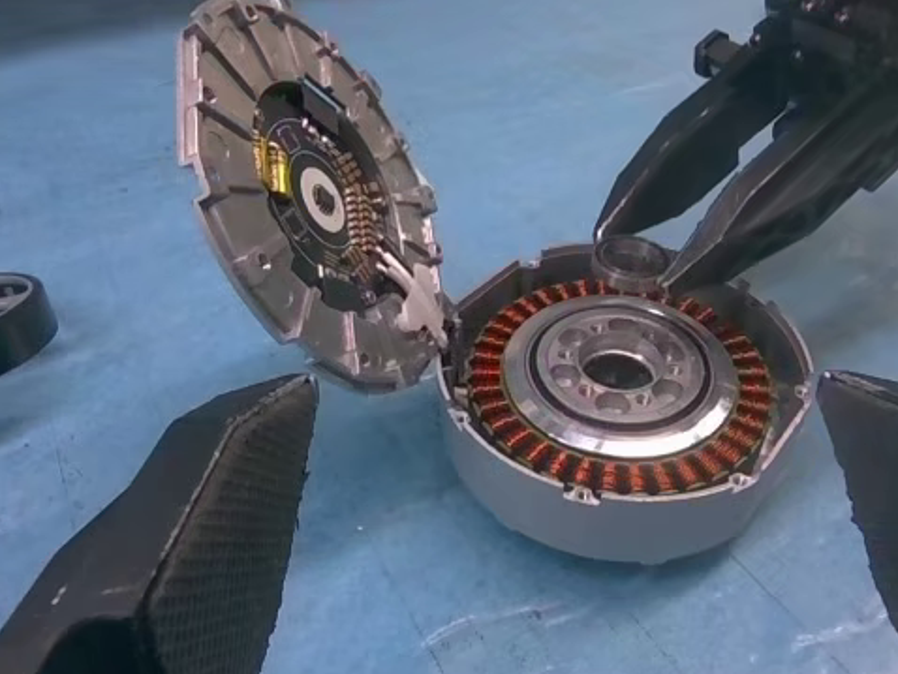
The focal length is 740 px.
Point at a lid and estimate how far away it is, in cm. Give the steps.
Position in the image: (314, 203)
Endpoints: (208, 3), (409, 383)
Apparent size = √((409 − 208)² + (383 − 3)²) = 430 px
Actual size ≈ 9.0 cm
Distance from the camera = focal length × actual size ÷ apparent size = 740 × 9.0 ÷ 430 = 15.5 cm
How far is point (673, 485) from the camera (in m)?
0.168
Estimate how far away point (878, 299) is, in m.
0.265
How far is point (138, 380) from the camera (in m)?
0.239
